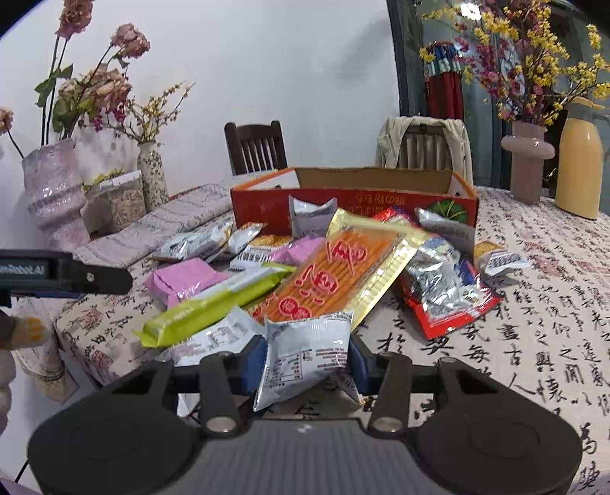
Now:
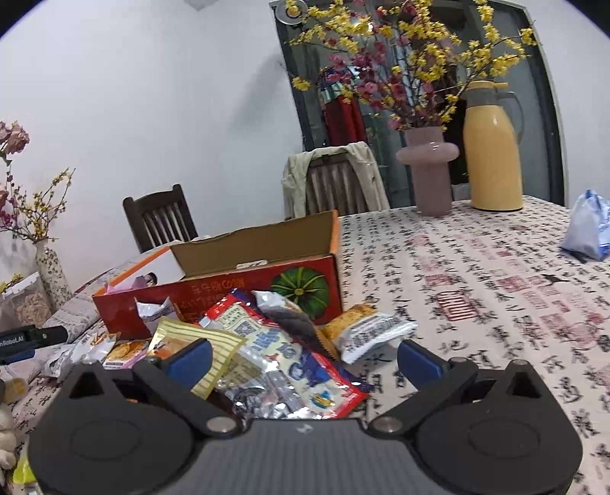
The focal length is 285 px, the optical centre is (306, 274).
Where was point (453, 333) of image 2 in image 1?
[547, 281]
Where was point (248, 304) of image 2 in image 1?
[409, 218]
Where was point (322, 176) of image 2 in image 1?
[417, 143]
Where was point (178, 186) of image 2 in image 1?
[277, 122]
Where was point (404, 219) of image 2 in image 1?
[500, 198]
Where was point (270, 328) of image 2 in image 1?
[436, 236]
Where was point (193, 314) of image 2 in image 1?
hidden
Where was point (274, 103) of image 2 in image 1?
[376, 65]
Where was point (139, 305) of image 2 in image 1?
[295, 201]
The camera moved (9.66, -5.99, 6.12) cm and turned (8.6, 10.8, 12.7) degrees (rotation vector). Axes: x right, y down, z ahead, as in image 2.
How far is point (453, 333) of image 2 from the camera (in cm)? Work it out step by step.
Same point in image 1: (547, 281)
Lens distortion: too large to triangulate
Depth by eye ≈ 21.9 cm
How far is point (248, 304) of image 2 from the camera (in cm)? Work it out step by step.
Same point in image 1: (409, 218)
Lens distortion: too large to triangulate
Depth by eye ≈ 25.3 cm
